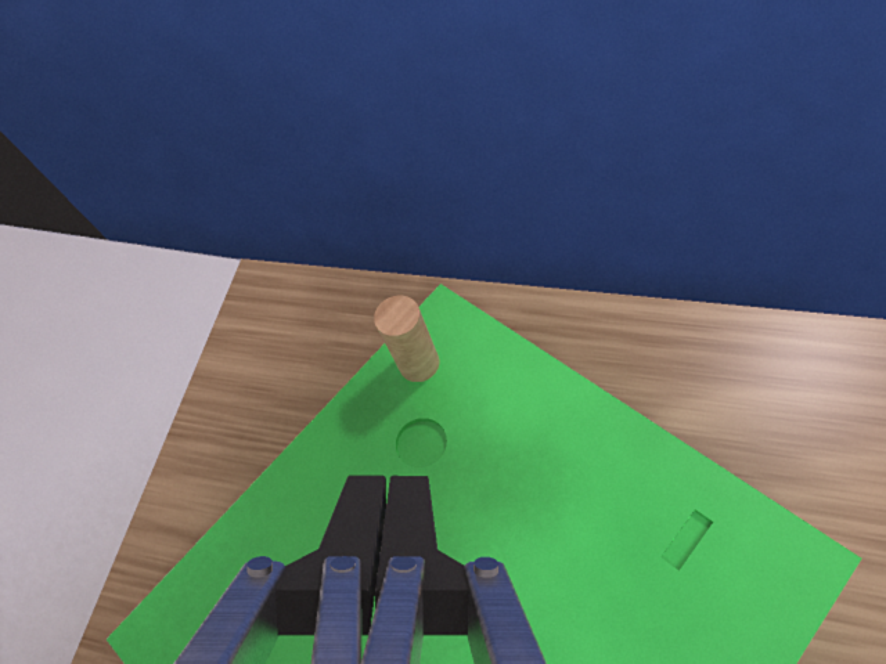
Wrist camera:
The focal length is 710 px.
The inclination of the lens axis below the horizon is 59 deg.
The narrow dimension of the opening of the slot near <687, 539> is 0.7 cm.
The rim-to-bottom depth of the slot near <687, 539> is 0.3 cm.
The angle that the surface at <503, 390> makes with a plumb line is 90 deg.
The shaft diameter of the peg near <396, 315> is 1.8 cm.
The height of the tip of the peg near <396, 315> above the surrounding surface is 4.2 cm.
